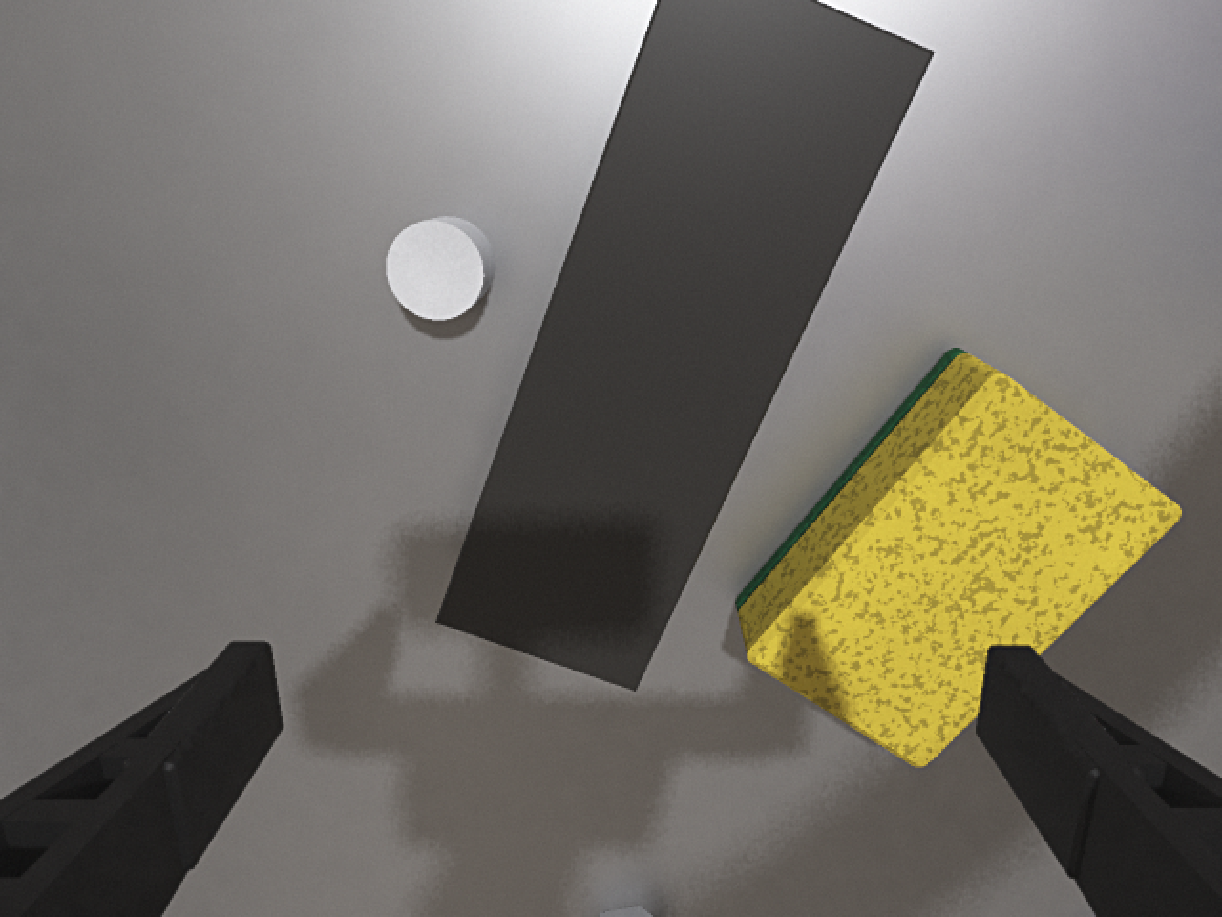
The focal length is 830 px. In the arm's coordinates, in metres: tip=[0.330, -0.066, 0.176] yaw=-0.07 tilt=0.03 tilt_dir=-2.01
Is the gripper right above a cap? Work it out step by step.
Cap: pixel (440, 266)
Going straight down, the gripper lands at: (630, 475)
Gap right in the picture ≈ -0.047 m
Gap up in the picture ≈ 0.049 m
Picture right, in the arm's axes = (cos(yaw), sin(yaw)) = (cos(-0.07), sin(-0.07)) = (0.998, -0.070)
Picture up, in the arm's axes = (-sin(yaw), cos(yaw)) = (0.070, 0.998)
Move = gap right · picture right + gap up · picture up = -0.047 · (0.998, -0.070) + 0.049 · (0.070, 0.998) = (-0.043, 0.052) m
Target = tip + move = (0.330, -0.066) + (-0.043, 0.052) = (0.287, -0.014) m
Distance to move = √((-0.043)² + 0.052²) = 0.067 m
Lined up (within 0.02 m)? 0.067 ≥ 0.02, so no
